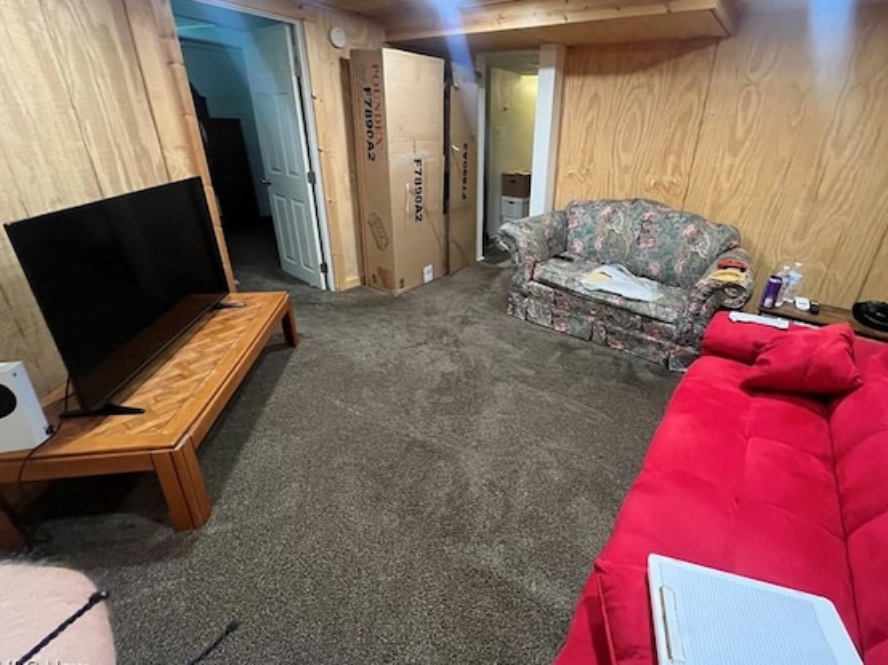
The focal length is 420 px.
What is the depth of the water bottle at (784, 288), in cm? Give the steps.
Edges: (784, 264), (782, 304)
Real span ~ 24.9 cm
Apparent span = sqrt((784 - 782)**2 + (304 - 264)**2) = 40 px
Depth = focal length * real span / apparent span = 420 * 24.9 / 40 = 261.4 cm
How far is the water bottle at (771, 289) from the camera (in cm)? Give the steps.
Edges: (777, 274), (766, 310)
Real span ~ 22.4 cm
Apparent span = sqrt((777 - 766)**2 + (310 - 274)**2) = 38 px
Depth = focal length * real span / apparent span = 420 * 22.4 / 38 = 247.6 cm
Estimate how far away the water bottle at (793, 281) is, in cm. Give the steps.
Edges: (796, 262), (791, 301)
Real span ~ 24.3 cm
Apparent span = sqrt((796 - 791)**2 + (301 - 262)**2) = 39 px
Depth = focal length * real span / apparent span = 420 * 24.3 / 39 = 261.7 cm
